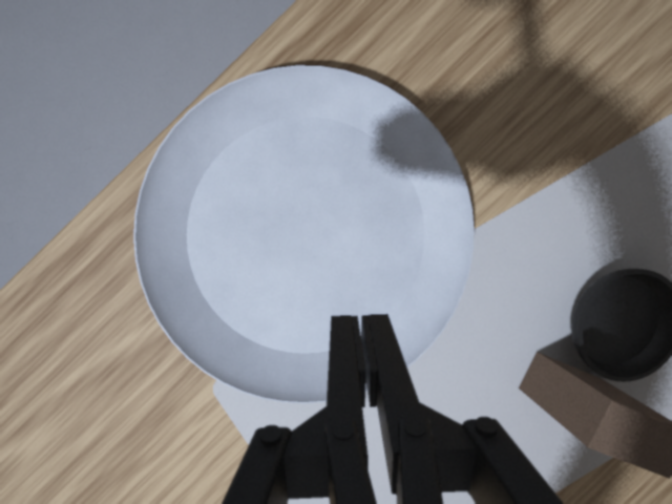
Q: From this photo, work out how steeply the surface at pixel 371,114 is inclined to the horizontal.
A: Approximately 37°.
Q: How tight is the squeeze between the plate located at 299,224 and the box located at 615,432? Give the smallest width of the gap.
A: Approximately 10.0 cm.
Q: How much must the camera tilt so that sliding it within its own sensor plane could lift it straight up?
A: Approximately 79°.
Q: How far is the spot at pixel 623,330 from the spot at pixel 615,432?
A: Approximately 11.9 cm.
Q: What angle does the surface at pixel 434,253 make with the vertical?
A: Approximately 55°.
